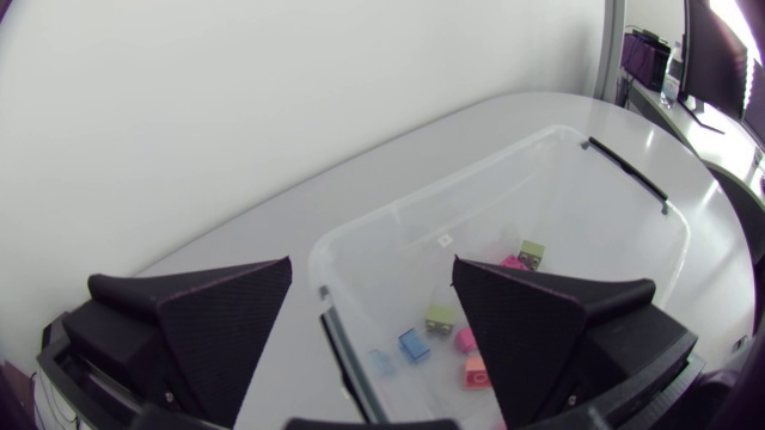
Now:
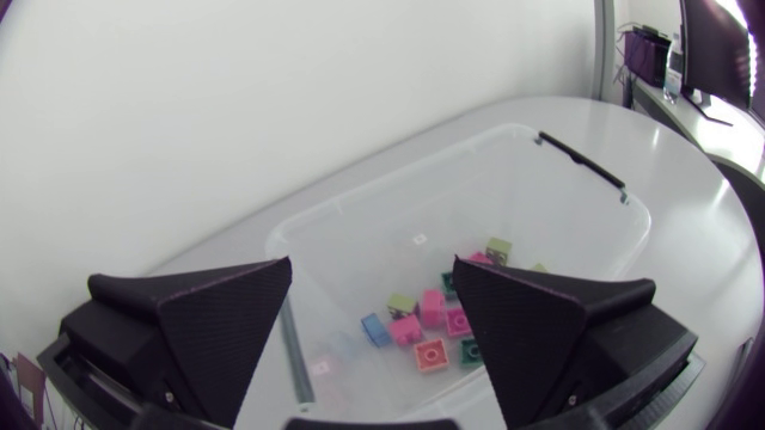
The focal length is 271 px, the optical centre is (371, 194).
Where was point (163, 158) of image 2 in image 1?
[147, 149]
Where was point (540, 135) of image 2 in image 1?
[589, 140]
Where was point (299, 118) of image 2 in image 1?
[304, 105]
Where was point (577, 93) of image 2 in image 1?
[575, 90]
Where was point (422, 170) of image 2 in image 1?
[484, 173]
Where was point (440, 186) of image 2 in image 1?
[496, 191]
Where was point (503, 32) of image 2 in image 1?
[512, 26]
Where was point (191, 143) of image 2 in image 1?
[180, 132]
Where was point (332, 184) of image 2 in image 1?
[338, 179]
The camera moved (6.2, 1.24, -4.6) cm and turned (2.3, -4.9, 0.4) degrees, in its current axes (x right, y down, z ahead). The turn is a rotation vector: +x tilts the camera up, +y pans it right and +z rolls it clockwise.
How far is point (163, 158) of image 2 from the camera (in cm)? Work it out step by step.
Same point in image 1: (147, 149)
Lens distortion: too large to triangulate
Depth by eye ≈ 40.5 cm
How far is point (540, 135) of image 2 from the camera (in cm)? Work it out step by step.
Same point in image 1: (589, 140)
Lens distortion: too large to triangulate
Depth by eye ≈ 22.6 cm
